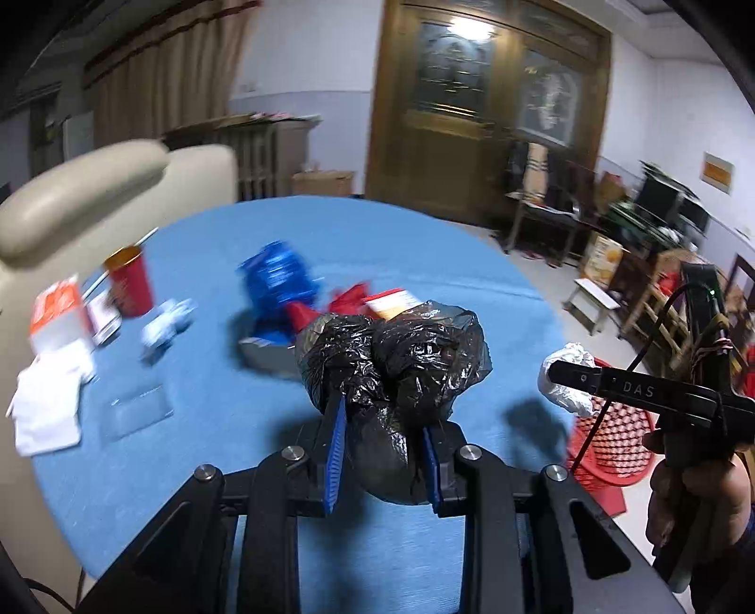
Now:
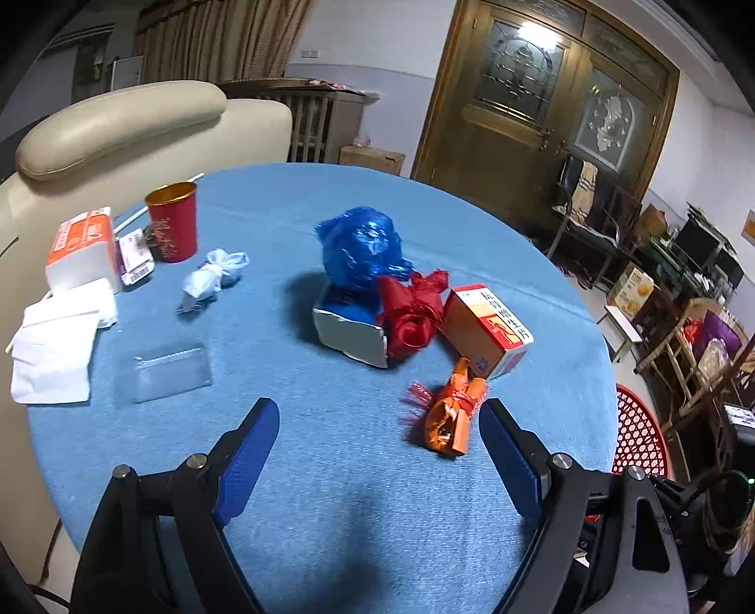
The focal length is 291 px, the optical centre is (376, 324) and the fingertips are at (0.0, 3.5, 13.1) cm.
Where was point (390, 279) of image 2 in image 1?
[295, 304]
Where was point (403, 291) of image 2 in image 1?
[307, 312]
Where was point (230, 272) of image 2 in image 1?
[179, 319]
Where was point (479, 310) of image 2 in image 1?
[390, 313]
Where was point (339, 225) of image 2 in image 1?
[250, 265]
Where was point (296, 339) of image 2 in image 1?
[238, 367]
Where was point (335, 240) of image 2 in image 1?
[248, 278]
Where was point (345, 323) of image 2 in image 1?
[265, 348]
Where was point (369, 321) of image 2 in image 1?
[285, 343]
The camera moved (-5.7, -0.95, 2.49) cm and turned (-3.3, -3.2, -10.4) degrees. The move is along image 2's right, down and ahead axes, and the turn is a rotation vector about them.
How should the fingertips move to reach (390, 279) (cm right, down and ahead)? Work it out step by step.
Match in image 1: (295, 304)
Lens distortion: small
Corrected for the turn = (295, 304) rotated by (3.3, 3.2, 10.4) degrees = (318, 275)
Parallax in x = 318 - 390 = -72 px
Pixels from centre = 318 - 376 = -58 px
Depth = (focal length · move right - pixels from centre · move ahead) / parallax = (291 · (-5.7) - (-58) · 2.49) / (-72) = (-1658.7 - (-144.42)) / (-72) = -1514.28 / (-72) = 21.0 cm
Right of the camera = (x - centre x) · depth / focal length = (390 - 376) · 21.0 / 291 = 1.0 cm
Down from the camera = (y - centre y) · depth / focal length = (279 - 324) · 21.0 / 291 = -3.2 cm
From the fingertips = (right, down, depth) - fingertips = (1.0, -3.2, 21.0) - (0.0, 3.5, 13.1) = (1.0, -6.7, 7.9) cm
Would closing now pinch that exact spot? no
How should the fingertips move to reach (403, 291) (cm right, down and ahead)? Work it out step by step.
Match in image 1: (307, 312)
Lens distortion: small
Corrected for the turn = (307, 312) rotated by (3.3, 3.2, 10.4) degrees = (328, 285)
Parallax in x = 328 - 403 = -75 px
Pixels from centre = 328 - 376 = -48 px
Depth = (focal length · move right - pixels from centre · move ahead) / parallax = (291 · (-5.7) - (-48) · 2.49) / (-75) = (-1658.7 - (-119.52)) / (-75) = -1539.18 / (-75) = 20.5 cm
Right of the camera = (x - centre x) · depth / focal length = (403 - 376) · 20.5 / 291 = 1.9 cm
Down from the camera = (y - centre y) · depth / focal length = (291 - 324) · 20.5 / 291 = -2.3 cm
From the fingertips = (right, down, depth) - fingertips = (1.9, -2.3, 20.5) - (0.0, 3.5, 13.1) = (1.9, -5.8, 7.4) cm
Would closing now pinch that exact spot? no
